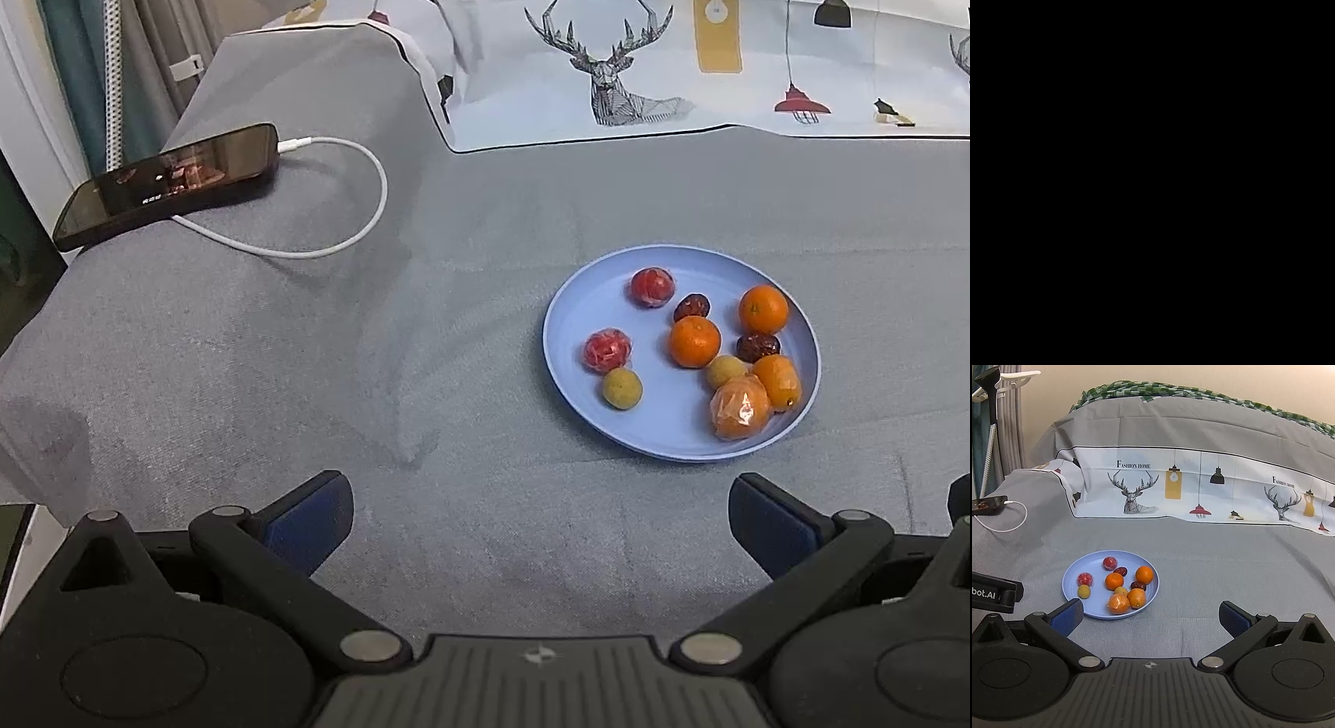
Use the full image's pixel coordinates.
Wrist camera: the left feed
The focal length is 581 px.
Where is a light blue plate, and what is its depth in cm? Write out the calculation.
Location: (585, 316)
Edges: (543, 338), (820, 369)
Size in the image = sqrt((820 - 543)^2 + (369 - 338)^2) = 279 px
Actual size: about 19.7 cm
Depth = focal length * actual size / size in the image = 581 * 19.7 / 279 = 41.0 cm
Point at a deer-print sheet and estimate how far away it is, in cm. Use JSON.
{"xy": [718, 52], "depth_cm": 66.3}
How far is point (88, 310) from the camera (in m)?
0.24
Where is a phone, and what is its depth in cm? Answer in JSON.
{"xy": [169, 184], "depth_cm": 29.6}
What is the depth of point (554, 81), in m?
0.67
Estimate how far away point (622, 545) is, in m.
0.33
